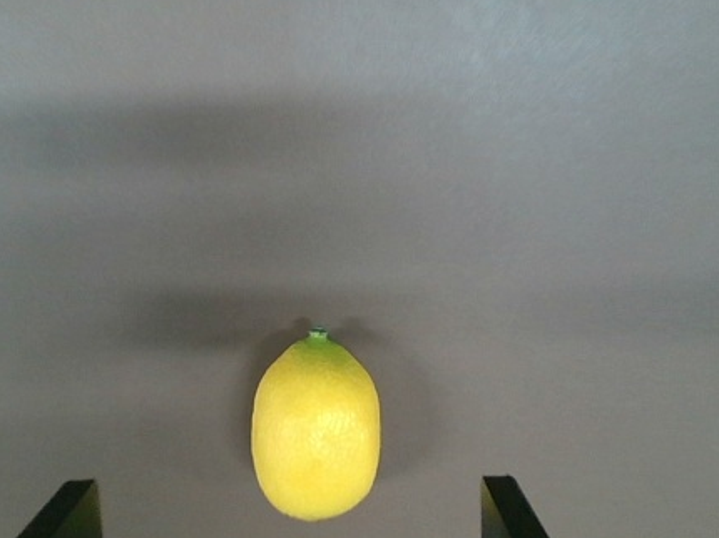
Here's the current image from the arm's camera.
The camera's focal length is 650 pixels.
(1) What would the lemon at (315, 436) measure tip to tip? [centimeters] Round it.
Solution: 9
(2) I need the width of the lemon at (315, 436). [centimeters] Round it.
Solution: 6
